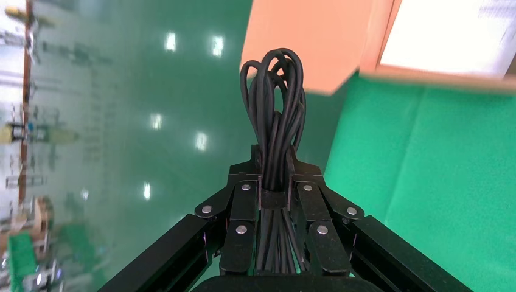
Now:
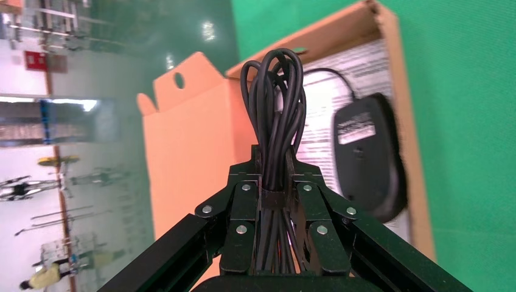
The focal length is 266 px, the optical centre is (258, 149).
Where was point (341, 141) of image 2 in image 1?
out of view
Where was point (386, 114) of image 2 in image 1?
out of view
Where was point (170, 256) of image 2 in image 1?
on the gripper
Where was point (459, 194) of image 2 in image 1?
out of view
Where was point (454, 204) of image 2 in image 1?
out of view
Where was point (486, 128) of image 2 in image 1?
out of view
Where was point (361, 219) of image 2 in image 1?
on the gripper
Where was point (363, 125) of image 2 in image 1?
out of view
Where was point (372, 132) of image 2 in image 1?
out of view
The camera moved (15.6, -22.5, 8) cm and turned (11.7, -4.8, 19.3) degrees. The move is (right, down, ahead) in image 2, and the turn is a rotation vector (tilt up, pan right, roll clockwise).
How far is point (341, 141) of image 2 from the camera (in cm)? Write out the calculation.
In image 1: out of view, so can't triangulate
Estimated depth: about 22.2 cm
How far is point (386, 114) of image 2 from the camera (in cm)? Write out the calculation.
In image 1: out of view, so can't triangulate
Estimated depth: about 19.6 cm
